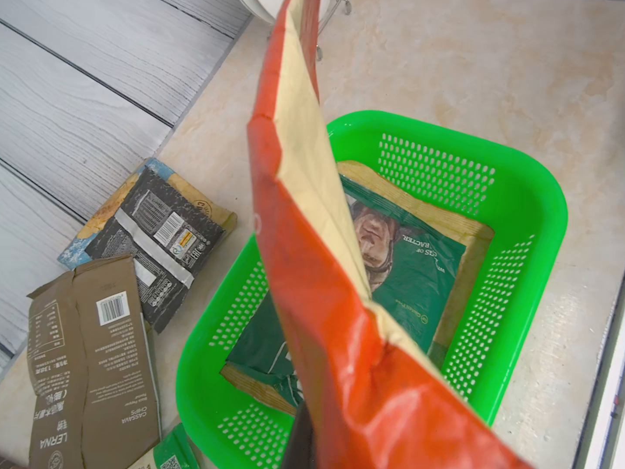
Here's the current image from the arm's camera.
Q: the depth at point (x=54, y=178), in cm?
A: 44.2 cm.
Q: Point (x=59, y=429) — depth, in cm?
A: 34.9 cm.
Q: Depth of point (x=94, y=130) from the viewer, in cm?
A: 47.0 cm.
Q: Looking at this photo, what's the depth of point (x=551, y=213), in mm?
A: 260 mm.
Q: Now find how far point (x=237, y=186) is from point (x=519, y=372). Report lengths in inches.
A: 16.7 in.
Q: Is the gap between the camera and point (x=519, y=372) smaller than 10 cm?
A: Nope.
